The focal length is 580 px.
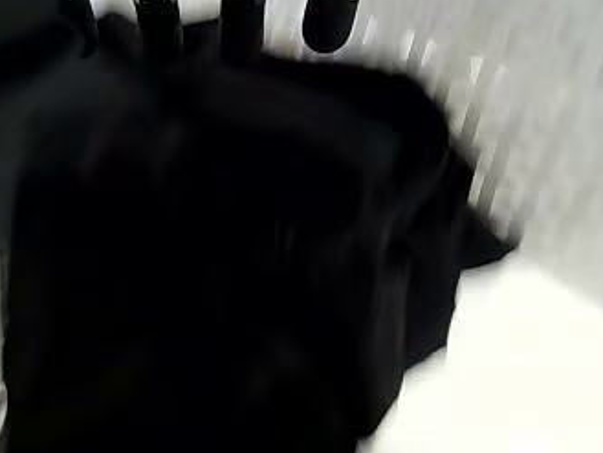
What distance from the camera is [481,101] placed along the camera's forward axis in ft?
0.921

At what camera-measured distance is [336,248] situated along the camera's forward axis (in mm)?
204

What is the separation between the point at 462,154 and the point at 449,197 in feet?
0.079

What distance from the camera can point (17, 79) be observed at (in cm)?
6.2

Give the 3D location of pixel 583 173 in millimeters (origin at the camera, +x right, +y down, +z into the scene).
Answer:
(112, -23, 264)

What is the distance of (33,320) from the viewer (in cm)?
14.5

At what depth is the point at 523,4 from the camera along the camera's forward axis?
9.88 inches

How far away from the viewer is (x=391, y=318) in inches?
7.99

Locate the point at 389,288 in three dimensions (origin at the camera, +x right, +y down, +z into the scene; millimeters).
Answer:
(28, 20, 206)

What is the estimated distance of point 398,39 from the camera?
295mm

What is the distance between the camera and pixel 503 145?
28.2cm

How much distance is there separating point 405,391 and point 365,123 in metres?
0.099

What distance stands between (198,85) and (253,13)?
0.156ft

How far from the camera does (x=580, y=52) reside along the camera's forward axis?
24.5cm

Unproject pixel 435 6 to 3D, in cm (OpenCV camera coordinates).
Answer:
(5.9, -10.1, 27.6)

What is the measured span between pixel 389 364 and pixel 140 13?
13.5 centimetres
